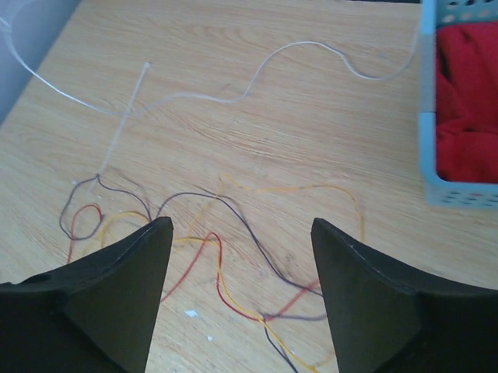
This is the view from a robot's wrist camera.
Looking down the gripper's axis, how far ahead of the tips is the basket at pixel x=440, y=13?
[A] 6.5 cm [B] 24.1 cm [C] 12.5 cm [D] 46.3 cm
[B] 24.1 cm
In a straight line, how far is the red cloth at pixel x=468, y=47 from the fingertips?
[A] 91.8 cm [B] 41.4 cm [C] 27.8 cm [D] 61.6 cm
[C] 27.8 cm
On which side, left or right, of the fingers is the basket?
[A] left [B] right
[B] right
